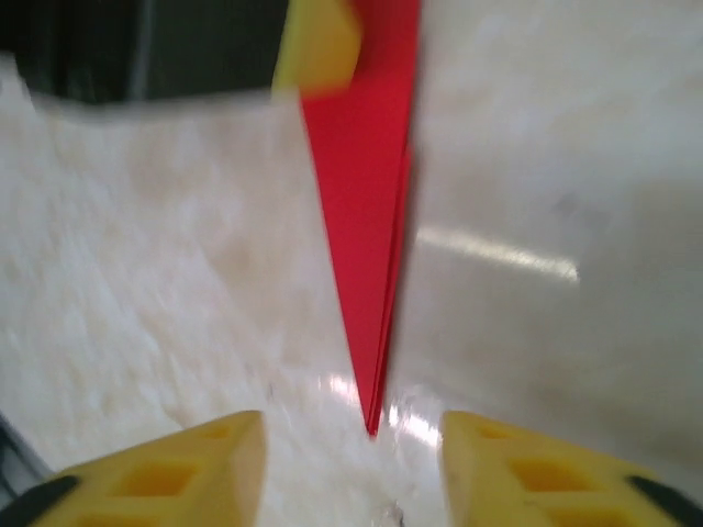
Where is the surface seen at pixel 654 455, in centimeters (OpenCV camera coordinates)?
(7.6, 4.7, 10.7)

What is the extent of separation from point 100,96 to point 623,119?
0.130m

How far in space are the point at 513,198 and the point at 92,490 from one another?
0.393 feet

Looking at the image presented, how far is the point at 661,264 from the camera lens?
0.108m

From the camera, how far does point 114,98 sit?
9.7 centimetres

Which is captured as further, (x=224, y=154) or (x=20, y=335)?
(x=20, y=335)

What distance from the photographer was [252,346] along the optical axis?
178 millimetres

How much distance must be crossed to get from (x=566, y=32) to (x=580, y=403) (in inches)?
4.09

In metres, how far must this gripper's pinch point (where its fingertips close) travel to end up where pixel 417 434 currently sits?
0.054

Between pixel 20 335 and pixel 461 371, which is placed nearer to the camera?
pixel 461 371

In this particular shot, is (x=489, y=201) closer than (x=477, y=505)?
No

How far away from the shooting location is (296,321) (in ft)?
0.547

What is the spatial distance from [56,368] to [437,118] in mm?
263

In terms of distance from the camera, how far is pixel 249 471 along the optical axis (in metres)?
0.080

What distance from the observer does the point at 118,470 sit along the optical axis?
0.066m

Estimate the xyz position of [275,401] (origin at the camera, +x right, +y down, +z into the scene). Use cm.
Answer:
(-3.0, 5.3, 17.0)

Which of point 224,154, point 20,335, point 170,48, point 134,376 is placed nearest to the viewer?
point 170,48

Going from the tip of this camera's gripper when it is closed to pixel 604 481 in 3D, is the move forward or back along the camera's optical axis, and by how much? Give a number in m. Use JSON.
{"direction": "back", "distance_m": 0.031}

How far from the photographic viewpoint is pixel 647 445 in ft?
0.354

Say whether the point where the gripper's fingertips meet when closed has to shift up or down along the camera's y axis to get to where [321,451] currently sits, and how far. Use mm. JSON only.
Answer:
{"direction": "down", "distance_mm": 32}

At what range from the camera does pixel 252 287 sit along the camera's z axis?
7.05 inches

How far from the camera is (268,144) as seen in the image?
0.178 meters

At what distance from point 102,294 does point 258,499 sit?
19.5 centimetres

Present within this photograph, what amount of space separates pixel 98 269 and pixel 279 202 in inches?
5.26

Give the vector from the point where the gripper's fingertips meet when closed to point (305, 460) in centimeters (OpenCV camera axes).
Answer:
(-1.8, 3.7, 6.8)

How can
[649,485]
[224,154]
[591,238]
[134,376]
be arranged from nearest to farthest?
1. [649,485]
2. [591,238]
3. [224,154]
4. [134,376]

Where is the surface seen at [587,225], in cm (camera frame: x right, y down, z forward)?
(6.4, -1.2, 11.7)
